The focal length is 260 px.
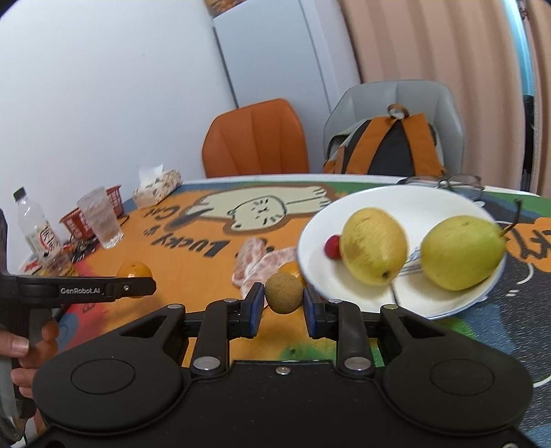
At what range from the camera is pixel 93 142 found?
27.23 inches

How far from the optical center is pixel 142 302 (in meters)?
0.292

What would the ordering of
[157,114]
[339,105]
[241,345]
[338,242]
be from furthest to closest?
[157,114] → [339,105] → [338,242] → [241,345]

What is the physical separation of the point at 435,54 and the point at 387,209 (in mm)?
1269

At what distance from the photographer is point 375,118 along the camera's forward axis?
2.261ft

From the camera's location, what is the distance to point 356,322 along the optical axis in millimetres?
82

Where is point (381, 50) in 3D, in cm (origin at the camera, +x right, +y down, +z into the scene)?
(53.1, -95.8, 107.1)

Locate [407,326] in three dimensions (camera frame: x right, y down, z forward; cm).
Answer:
(4.4, 3.5, 7.9)

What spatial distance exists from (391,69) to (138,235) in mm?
1398

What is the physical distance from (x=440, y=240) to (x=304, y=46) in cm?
103.9

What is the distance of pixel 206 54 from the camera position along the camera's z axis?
101.0 centimetres

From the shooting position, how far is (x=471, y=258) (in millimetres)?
150

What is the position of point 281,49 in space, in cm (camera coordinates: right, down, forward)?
(-0.9, -77.9, 92.2)

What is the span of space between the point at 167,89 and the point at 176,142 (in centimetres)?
24.9

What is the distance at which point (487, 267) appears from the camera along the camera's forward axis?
0.144 meters

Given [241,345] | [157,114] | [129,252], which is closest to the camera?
[241,345]

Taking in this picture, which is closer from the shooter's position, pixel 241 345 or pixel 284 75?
pixel 241 345

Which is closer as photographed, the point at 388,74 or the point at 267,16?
the point at 267,16

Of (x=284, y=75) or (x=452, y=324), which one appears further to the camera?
(x=284, y=75)

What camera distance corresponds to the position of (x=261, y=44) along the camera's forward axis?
3.098ft

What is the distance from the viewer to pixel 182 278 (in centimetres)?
32.0

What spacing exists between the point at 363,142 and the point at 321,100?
44.4 centimetres

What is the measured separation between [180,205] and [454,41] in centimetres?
145.9
